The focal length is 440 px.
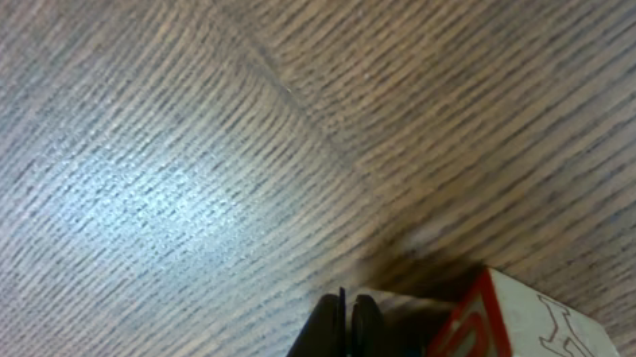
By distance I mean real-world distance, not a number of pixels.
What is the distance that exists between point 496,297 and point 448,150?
3.2 centimetres

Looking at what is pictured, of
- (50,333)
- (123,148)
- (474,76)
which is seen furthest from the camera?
(50,333)

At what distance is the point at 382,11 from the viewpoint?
0.086m

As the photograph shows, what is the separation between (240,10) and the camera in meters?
0.091

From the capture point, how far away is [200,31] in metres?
0.095

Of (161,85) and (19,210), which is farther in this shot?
(19,210)

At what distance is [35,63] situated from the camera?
4.16 inches

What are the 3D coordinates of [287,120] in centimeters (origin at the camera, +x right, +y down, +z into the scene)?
(-0.7, -1.3, 9.8)

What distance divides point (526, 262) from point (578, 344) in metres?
0.019

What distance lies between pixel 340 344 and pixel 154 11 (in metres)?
0.079

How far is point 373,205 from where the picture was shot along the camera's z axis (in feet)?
0.331

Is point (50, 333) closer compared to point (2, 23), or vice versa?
point (2, 23)

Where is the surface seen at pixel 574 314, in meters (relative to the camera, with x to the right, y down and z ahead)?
(0.059, 0.031, 0.098)

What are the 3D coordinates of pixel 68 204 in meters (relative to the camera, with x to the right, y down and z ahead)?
(-0.065, 0.006, 0.118)

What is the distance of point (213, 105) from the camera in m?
0.100

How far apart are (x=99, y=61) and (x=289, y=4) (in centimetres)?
4.7

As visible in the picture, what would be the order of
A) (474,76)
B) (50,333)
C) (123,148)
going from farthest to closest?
(50,333) > (123,148) > (474,76)

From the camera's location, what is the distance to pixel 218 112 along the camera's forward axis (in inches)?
3.96

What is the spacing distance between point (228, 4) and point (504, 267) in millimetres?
85

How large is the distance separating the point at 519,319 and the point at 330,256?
0.145ft

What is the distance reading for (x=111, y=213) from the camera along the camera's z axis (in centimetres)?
11.7

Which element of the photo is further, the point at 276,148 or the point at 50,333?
the point at 50,333

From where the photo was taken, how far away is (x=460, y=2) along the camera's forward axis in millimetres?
82
